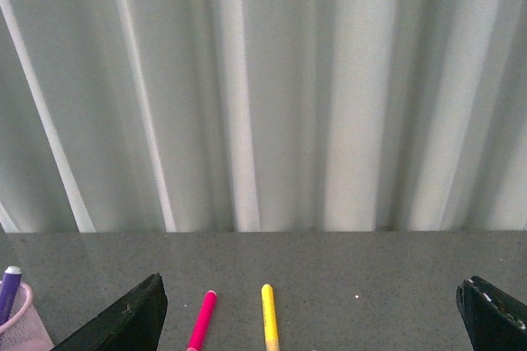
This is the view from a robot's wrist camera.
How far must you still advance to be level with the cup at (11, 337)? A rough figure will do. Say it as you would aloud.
One hundred fifty-six millimetres
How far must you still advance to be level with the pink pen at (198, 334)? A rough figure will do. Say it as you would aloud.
Two hundred twenty-three millimetres
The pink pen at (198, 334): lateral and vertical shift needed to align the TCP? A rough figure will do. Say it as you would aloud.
Left: one hundred five millimetres / down: two hundred eighty-three millimetres
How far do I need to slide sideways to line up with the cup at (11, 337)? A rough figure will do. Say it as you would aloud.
Left: two hundred sixty-five millimetres
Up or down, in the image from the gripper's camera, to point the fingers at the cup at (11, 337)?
Down
